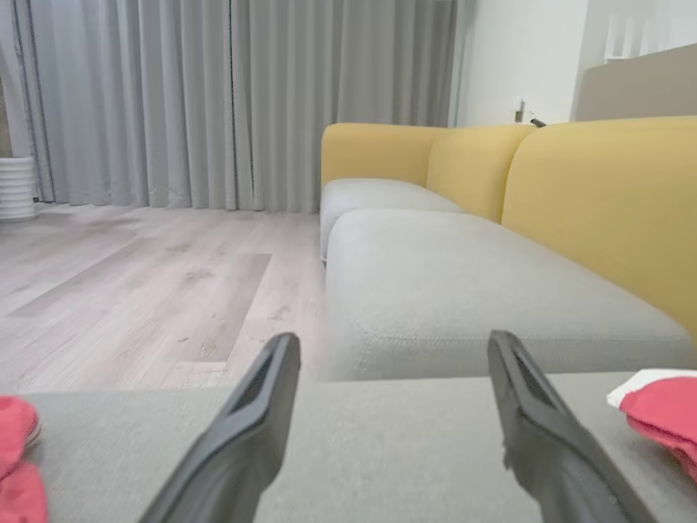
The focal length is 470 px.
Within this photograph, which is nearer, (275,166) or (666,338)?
(666,338)

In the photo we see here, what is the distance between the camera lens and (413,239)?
44.32 inches

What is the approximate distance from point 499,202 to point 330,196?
34.47 inches

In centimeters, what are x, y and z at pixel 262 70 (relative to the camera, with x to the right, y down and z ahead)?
(-59.3, -133.6, 352.0)

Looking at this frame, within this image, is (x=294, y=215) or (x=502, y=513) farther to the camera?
(x=294, y=215)

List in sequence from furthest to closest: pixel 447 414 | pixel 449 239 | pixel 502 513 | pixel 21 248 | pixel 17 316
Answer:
pixel 21 248
pixel 17 316
pixel 449 239
pixel 447 414
pixel 502 513

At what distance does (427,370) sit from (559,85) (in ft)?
5.58

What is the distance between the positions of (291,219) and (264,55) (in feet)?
3.85

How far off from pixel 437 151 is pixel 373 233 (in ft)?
5.05

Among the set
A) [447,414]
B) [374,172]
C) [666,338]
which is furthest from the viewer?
[374,172]

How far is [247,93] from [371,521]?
11.901 feet

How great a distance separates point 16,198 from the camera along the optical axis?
2.90 m

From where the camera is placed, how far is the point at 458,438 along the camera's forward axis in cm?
32.9

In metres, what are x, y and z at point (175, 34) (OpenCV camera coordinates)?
(-1.161, -1.531, 3.444)

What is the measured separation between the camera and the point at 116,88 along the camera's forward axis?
349.5 centimetres

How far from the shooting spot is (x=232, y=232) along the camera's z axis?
2.89 m

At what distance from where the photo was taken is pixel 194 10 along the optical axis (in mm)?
3418

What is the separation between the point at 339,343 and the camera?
2.347ft

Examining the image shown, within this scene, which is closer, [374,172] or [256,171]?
[374,172]

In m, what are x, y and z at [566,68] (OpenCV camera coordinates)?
(0.860, -0.764, 1.866)

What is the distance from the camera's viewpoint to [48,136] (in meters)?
3.53

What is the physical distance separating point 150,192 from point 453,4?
8.486ft

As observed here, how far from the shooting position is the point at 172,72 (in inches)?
137.63
